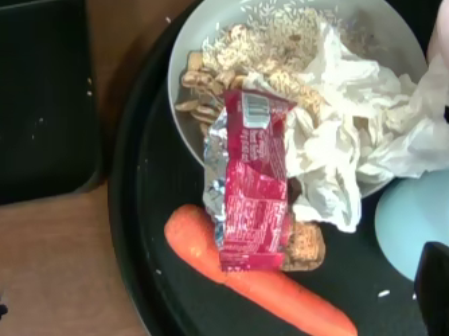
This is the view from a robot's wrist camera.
Of the red wrapper @ <250, 179> and the carrot @ <261, 285>, the fingers are closer to the red wrapper.
